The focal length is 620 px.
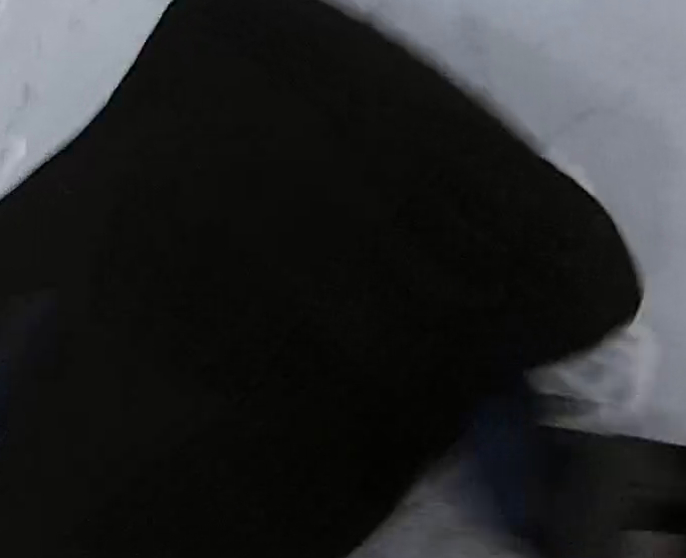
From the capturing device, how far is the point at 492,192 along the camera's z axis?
113 millimetres

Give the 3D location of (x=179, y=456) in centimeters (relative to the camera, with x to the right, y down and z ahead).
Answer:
(-3.0, 3.5, 11.4)

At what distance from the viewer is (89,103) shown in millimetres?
181

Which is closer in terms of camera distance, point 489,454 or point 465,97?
point 489,454

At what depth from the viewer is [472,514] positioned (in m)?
0.11

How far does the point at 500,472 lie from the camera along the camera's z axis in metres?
0.10

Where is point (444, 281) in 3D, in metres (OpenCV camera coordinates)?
(0.018, 0.001, 0.112)

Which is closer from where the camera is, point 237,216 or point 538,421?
point 538,421

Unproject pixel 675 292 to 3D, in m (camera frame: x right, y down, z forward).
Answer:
(0.062, 0.006, 0.103)

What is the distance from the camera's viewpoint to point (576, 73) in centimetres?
12.2

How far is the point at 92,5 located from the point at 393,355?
17.8 cm

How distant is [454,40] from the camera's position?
0.448ft

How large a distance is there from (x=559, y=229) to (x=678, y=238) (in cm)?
2.5

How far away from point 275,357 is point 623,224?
7.1 cm

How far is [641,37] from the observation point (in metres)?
0.12

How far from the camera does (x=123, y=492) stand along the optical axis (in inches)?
4.38

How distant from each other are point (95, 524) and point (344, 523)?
0.05 metres

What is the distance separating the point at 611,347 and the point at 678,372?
0.046ft

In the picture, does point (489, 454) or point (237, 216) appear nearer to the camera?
point (489, 454)

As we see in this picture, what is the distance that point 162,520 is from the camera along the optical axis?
4.33 inches

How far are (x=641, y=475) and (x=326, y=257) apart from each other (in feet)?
0.23
